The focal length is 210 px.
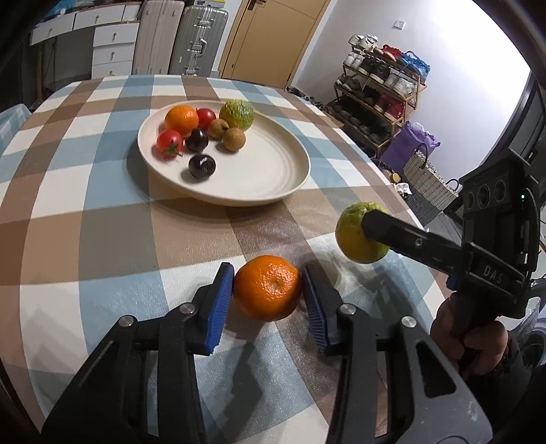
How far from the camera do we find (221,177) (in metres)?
0.205

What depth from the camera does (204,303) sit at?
0.084m

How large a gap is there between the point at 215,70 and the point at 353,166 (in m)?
2.120

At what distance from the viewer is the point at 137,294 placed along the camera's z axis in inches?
4.37

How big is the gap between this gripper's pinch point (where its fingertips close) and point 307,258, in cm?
6.3

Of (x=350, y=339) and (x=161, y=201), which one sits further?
(x=161, y=201)

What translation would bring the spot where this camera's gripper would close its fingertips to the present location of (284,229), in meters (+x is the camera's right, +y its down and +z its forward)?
(0.016, -0.020, 0.064)

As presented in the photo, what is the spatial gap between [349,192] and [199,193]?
8.48 inches

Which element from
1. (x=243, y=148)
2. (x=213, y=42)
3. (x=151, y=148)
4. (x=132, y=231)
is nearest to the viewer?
(x=132, y=231)

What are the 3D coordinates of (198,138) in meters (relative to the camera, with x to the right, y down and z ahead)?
(-0.073, -0.079, 0.204)

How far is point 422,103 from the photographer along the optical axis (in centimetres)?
111.8

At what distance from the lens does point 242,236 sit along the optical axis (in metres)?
0.173

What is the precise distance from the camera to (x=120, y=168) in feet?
0.552

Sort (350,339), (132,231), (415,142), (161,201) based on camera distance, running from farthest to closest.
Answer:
(415,142) > (161,201) > (132,231) > (350,339)

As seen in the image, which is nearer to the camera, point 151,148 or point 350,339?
point 350,339

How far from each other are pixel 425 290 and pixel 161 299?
0.990ft

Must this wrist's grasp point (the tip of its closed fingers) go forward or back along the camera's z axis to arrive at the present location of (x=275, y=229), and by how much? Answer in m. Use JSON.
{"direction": "forward", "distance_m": 0.060}

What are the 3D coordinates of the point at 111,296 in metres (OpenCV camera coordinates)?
(-0.103, 0.055, 0.101)

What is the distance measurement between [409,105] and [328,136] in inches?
53.05

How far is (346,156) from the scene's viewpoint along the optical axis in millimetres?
371

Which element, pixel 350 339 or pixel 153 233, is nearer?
pixel 350 339

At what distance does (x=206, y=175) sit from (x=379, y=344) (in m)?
0.181

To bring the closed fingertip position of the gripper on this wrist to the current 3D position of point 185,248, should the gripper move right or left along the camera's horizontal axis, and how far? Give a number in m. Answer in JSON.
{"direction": "left", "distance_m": 0.061}

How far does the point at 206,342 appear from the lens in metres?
0.064

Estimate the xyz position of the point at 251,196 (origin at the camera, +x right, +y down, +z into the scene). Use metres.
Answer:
(-0.016, -0.017, 0.202)

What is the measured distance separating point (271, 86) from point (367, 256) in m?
2.564

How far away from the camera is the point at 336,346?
63mm
